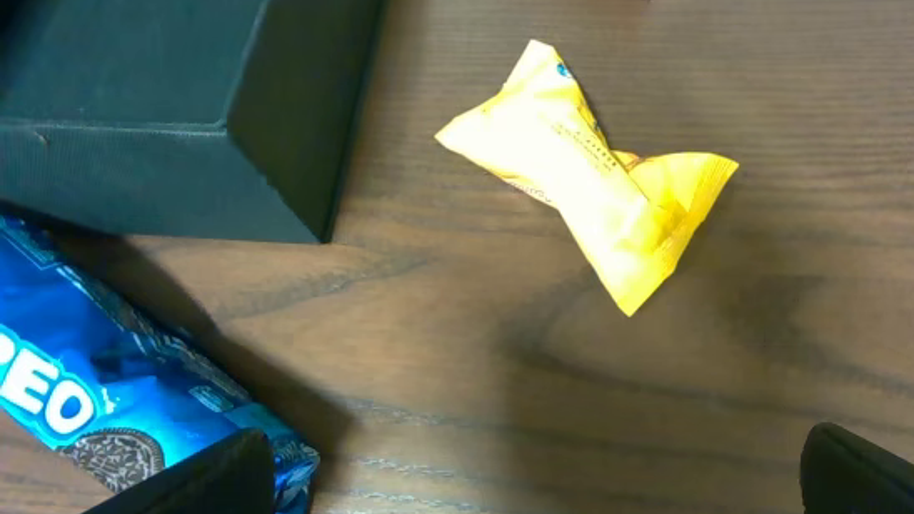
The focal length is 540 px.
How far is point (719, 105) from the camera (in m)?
0.249
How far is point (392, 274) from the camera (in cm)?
22.0
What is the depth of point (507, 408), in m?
0.198
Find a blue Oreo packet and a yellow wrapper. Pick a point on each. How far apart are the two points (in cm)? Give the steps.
Blue Oreo packet: pixel (102, 374), depth ≈ 16.7 cm
Yellow wrapper: pixel (631, 202), depth ≈ 18.5 cm
Offset in the image plane ≈ 17.7 cm
Depth offset = 18.5 − 16.7 = 1.8 cm
Straight-line distance = √(offset in the image plane² + depth offset²) = √(17.7² + 1.8²) = 17.8 cm
